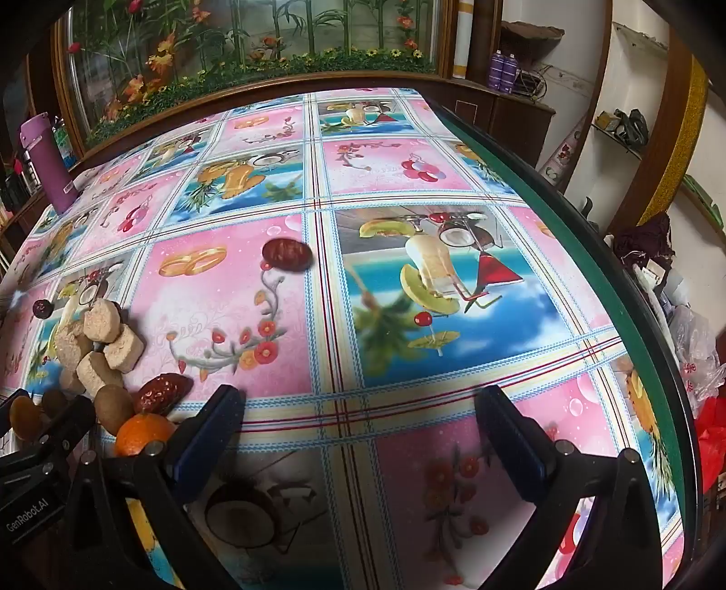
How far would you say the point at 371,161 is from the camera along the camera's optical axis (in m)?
0.24

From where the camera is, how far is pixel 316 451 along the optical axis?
99 mm

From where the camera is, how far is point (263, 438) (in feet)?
0.33

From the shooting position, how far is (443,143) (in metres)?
0.28

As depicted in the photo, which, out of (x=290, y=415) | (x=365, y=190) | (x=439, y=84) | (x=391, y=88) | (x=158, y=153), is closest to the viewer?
(x=290, y=415)

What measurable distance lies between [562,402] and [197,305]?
0.665 ft

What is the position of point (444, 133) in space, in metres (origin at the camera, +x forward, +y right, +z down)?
(0.306, 0.112, -0.229)

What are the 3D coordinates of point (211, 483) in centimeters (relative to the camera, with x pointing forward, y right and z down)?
(8.7, -6.2, 7.3)

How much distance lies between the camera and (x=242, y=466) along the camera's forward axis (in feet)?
0.31

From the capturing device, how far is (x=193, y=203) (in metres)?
0.20

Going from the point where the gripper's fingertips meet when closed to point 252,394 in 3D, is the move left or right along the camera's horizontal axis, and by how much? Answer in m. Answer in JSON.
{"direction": "left", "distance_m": 0.048}

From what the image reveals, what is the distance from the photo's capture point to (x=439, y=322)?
136mm

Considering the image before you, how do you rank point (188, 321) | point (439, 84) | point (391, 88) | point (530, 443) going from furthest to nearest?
point (439, 84)
point (391, 88)
point (188, 321)
point (530, 443)

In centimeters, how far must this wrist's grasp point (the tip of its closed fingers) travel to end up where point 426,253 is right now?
8.7

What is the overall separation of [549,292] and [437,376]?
100mm

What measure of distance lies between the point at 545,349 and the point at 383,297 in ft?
0.31

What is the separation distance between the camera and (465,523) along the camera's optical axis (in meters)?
0.08

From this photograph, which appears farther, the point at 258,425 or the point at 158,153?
the point at 158,153

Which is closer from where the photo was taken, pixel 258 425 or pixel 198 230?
pixel 258 425

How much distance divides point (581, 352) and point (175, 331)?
0.754ft

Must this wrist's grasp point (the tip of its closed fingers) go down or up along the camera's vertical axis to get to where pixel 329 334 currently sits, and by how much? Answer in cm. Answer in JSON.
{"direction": "up", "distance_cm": 2.3}

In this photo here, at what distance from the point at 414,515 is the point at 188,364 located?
12.3cm

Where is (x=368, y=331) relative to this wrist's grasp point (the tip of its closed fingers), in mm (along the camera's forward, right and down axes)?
(4, 3, -25)

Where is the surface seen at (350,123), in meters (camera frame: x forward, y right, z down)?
(0.315, -0.012, -0.245)

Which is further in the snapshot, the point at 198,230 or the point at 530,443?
the point at 198,230

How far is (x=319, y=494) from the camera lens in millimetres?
89

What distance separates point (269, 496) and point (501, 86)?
1.47 meters
